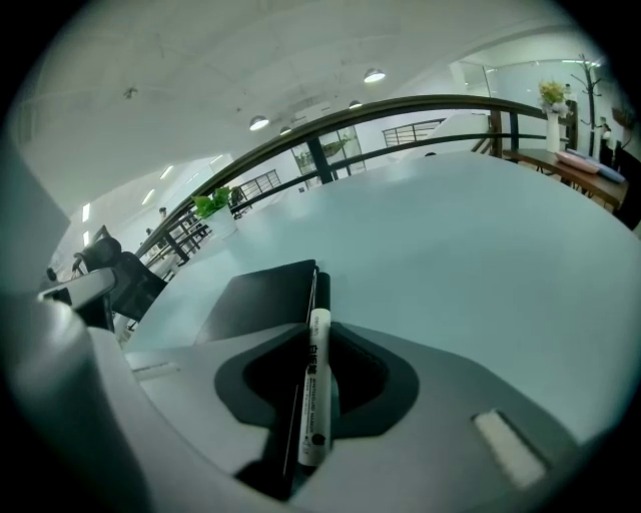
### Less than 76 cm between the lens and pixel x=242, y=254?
Yes.

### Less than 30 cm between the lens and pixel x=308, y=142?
No.

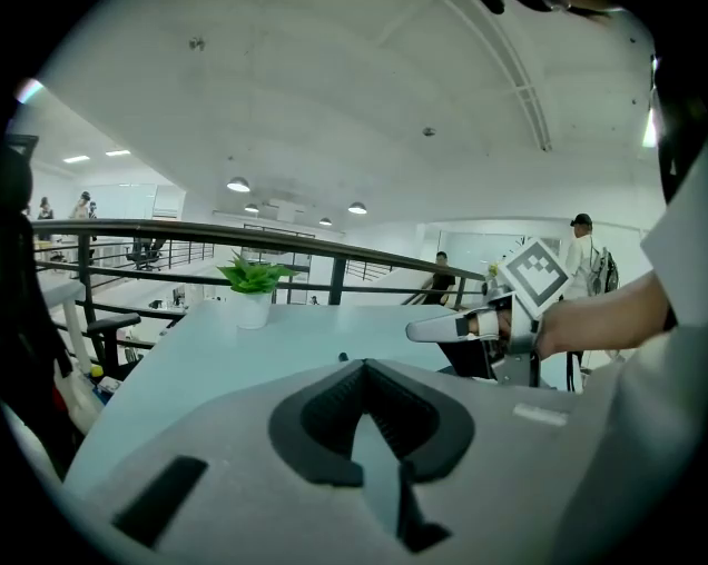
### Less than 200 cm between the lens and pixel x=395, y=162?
No.

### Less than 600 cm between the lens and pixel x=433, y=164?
Yes.

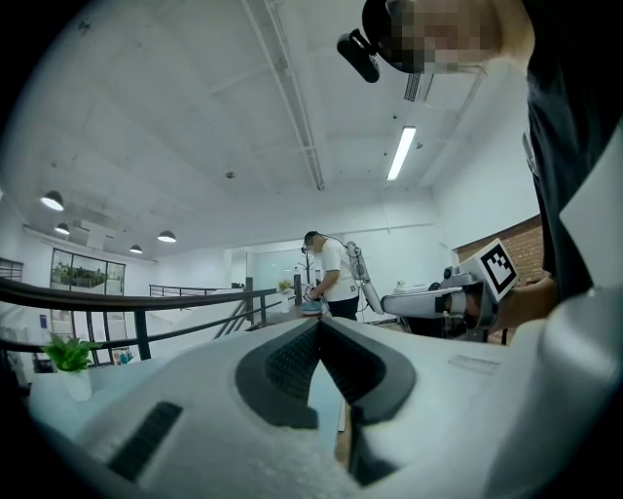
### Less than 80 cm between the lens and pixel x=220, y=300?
No.

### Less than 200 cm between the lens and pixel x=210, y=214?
No.

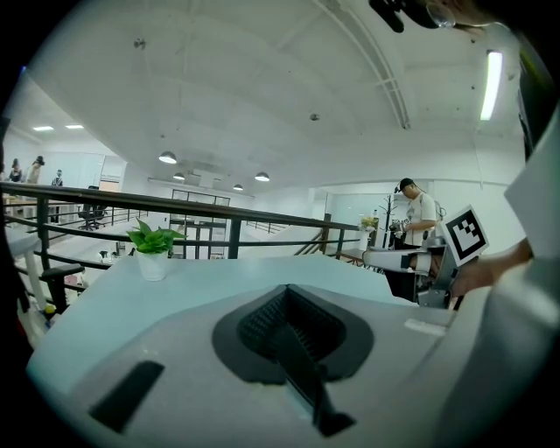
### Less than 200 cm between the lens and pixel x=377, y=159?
No.

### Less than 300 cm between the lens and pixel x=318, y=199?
No.

